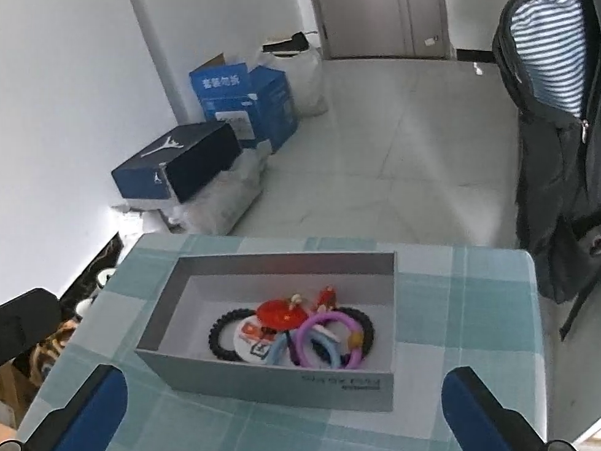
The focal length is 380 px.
Which direction, right or left, would you tug the box at (x=202, y=288) to get it farther from the middle of the image? left
If one arm comes in from the left edge of the photo and another from the right, which arm is farther from the box at (x=202, y=288), right or left? right
